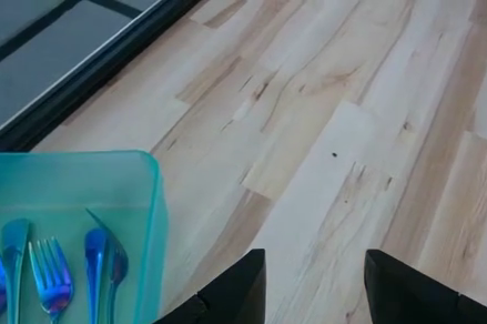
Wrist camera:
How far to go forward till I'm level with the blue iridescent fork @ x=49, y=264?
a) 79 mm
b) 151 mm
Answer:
b
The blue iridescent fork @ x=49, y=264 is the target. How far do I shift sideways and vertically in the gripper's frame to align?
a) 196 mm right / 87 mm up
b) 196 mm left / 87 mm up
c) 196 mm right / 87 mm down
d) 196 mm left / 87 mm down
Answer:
d
